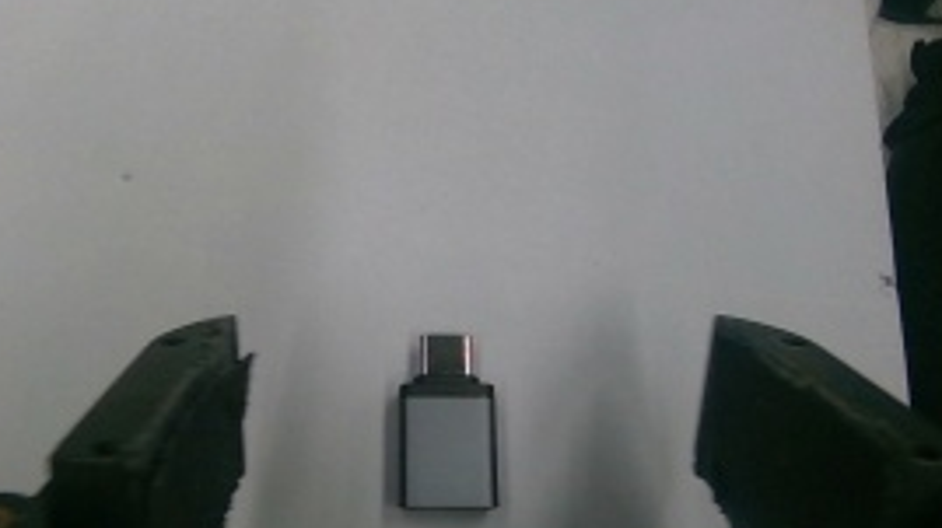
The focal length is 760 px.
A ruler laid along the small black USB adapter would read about 2.7 centimetres.
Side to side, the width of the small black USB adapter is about 1.4 centimetres.
